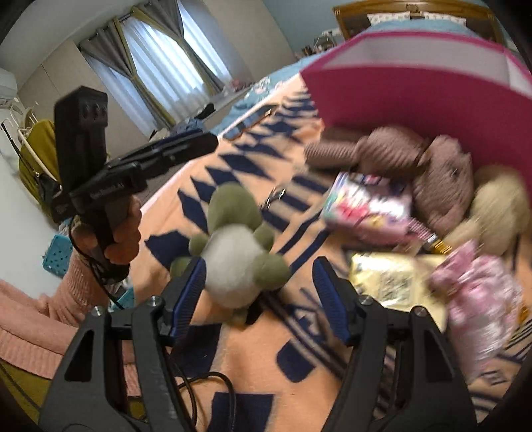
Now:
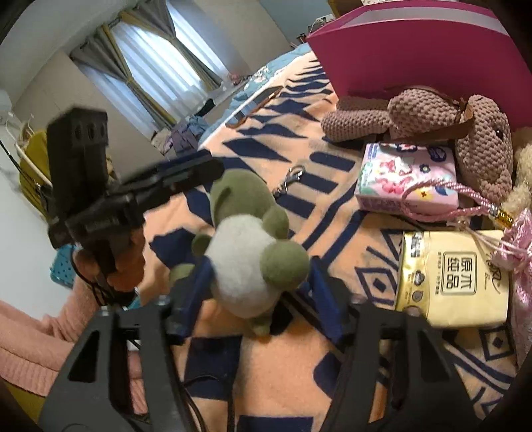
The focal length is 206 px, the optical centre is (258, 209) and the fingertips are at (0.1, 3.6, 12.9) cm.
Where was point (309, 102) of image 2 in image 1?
[299, 126]
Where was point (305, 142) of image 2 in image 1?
[290, 165]
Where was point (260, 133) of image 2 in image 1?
[252, 150]
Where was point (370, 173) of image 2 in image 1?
[334, 201]
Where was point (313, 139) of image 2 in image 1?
[297, 162]
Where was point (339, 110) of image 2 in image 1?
[321, 140]
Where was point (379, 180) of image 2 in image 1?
[341, 207]
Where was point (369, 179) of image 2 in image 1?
[333, 205]
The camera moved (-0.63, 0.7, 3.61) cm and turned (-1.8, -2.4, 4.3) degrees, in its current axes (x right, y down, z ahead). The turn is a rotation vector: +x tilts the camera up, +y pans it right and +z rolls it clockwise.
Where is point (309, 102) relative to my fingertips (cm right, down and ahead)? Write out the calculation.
In image 1: (299, 126)
Lens distortion: too large to triangulate
Depth by eye: about 27.2 cm
Right of the camera: about 7.7 cm
Down from the camera: about -16.1 cm
Offset = (right, down, depth) - fingertips = (7.7, -16.1, 27.2) - (0.1, 3.6, 12.9) = (7.6, -19.7, 14.3) cm
Between the fingers? no
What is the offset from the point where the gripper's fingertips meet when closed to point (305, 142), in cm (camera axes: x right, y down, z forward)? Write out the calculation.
In image 1: (290, 165)
Lens distortion: too large to triangulate
Depth by eye: about 22.3 cm
Right of the camera: about 5.5 cm
Down from the camera: about -7.7 cm
Offset = (right, down, depth) - fingertips = (5.5, -7.7, 22.3) - (0.1, 3.6, 12.9) = (5.4, -11.3, 9.4) cm
Between the fingers? no
